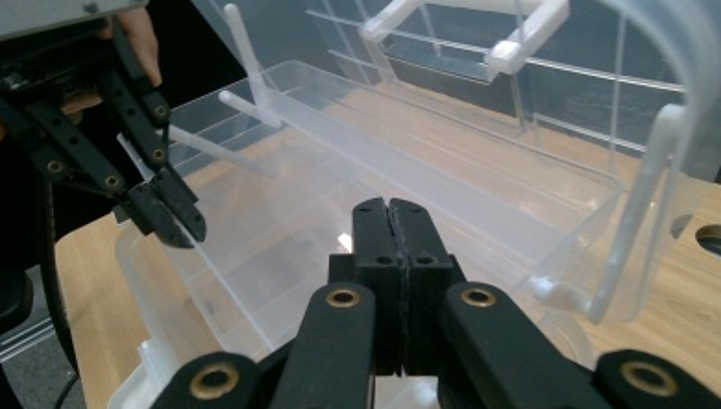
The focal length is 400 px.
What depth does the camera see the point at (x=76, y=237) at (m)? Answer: 0.501 m
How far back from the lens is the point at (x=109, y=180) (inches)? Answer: 7.2 in
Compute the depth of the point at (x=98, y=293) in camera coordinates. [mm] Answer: 421 mm
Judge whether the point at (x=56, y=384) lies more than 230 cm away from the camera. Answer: no
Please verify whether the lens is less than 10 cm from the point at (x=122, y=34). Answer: no
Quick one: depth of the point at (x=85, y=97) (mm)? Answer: 193 mm
